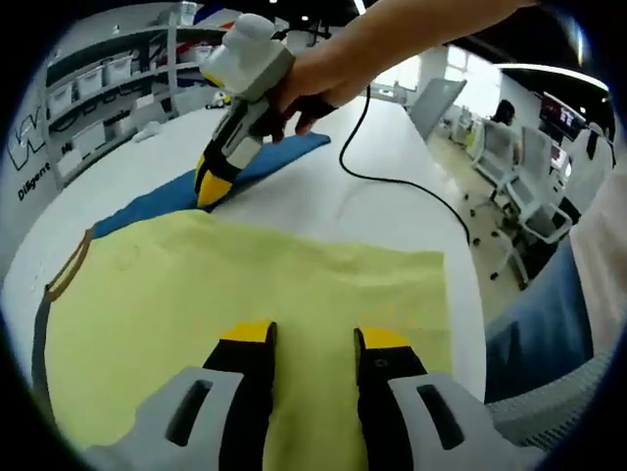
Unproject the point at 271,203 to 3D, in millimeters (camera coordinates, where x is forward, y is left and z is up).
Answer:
(216, 48, 33)

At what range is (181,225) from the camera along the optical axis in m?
0.18

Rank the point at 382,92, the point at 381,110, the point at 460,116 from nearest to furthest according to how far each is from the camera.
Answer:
1. the point at 381,110
2. the point at 382,92
3. the point at 460,116

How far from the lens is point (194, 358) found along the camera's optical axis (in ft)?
0.32

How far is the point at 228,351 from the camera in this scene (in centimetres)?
7.7

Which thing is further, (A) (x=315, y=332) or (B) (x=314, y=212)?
(B) (x=314, y=212)

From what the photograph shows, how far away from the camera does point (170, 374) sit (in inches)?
3.32

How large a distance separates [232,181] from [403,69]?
19.387 ft

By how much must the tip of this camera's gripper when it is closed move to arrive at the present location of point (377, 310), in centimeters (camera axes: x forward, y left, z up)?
(0.8, -4.4, -0.1)

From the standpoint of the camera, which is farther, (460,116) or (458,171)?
(460,116)

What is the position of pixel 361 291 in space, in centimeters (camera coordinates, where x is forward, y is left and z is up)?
(14.3, -3.2, -4.0)

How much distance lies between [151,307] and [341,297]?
147 mm

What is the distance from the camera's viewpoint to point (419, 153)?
0.38 m

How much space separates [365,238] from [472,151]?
4395 mm

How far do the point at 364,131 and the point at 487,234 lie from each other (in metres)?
1.77

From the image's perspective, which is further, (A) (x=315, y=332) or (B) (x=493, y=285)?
(B) (x=493, y=285)

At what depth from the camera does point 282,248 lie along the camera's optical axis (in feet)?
0.56

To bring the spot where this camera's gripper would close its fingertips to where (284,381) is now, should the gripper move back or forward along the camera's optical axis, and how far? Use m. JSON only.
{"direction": "back", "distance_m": 0.029}

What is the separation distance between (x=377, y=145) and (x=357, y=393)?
0.41 meters

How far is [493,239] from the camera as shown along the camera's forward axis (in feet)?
4.56

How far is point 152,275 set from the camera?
136mm

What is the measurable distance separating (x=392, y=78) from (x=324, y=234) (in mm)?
5836

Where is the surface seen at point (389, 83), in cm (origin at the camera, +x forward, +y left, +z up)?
(408.3, -184.9, 388.0)

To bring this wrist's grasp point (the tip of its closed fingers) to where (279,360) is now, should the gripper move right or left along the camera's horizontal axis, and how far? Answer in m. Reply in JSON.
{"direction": "left", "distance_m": 0.020}

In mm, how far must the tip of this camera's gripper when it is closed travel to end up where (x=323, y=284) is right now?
28

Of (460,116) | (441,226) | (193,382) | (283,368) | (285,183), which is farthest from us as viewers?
(460,116)

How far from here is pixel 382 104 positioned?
1059 millimetres
